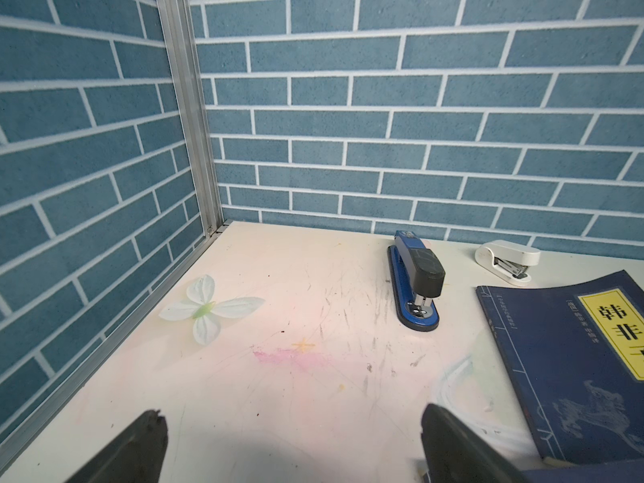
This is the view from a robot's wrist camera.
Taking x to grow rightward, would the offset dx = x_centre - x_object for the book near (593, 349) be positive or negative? Negative
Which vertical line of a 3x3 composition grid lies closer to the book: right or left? Right
